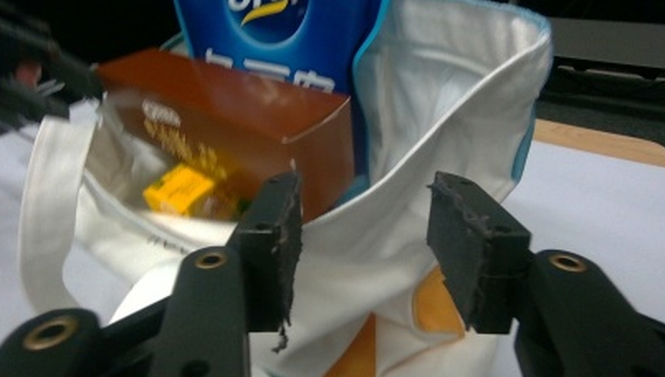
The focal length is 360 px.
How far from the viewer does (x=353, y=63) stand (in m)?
0.191

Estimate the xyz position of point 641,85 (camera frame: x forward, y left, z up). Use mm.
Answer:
(1625, -1402, 470)

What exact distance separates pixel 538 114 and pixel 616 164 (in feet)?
4.681

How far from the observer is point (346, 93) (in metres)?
0.201

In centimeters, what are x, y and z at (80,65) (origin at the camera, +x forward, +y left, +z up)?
(26.4, 18.8, 9.2)

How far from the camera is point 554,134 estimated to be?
43.6 centimetres

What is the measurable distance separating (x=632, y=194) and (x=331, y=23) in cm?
32.5

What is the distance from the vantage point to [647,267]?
10.80 inches

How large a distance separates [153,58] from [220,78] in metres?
0.075

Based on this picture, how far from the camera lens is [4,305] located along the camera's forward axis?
0.307 m

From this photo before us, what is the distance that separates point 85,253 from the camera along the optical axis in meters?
0.344

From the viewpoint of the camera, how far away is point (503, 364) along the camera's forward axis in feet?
0.763

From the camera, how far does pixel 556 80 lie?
1.784 meters

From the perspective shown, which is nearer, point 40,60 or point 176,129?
point 176,129

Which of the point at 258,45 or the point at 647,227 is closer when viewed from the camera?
the point at 258,45

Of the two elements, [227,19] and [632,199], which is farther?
[632,199]

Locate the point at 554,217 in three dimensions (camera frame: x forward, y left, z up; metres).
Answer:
(0.320, -0.198, -0.026)

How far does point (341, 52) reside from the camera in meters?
0.191

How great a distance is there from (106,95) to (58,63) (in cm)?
5.1

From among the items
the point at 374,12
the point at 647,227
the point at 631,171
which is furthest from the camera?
the point at 631,171

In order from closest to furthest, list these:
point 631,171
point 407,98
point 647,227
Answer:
1. point 407,98
2. point 647,227
3. point 631,171

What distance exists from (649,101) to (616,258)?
1812 millimetres

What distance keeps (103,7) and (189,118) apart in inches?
50.72
